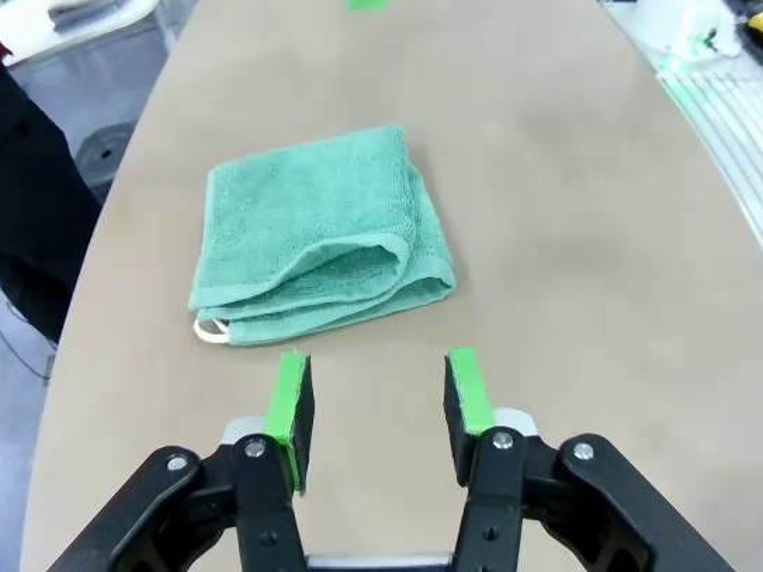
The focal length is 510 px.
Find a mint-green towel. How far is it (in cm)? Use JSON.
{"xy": [326, 273], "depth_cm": 36.1}
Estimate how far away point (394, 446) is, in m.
0.30
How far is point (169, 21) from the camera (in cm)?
109.9
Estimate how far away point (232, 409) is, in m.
0.32
